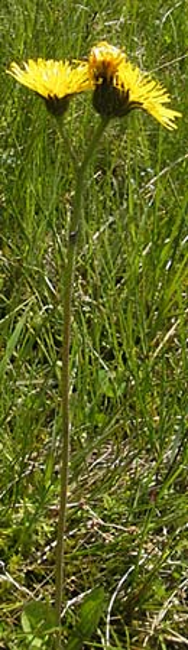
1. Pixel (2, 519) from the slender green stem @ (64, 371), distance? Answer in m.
0.204 meters
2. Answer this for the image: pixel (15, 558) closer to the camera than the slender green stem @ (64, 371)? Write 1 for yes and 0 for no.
0
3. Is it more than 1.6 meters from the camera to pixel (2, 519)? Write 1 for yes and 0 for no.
0
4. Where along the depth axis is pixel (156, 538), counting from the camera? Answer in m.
0.960 meters
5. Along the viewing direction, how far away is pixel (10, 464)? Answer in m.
0.942 meters
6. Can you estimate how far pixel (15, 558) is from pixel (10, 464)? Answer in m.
0.052 meters
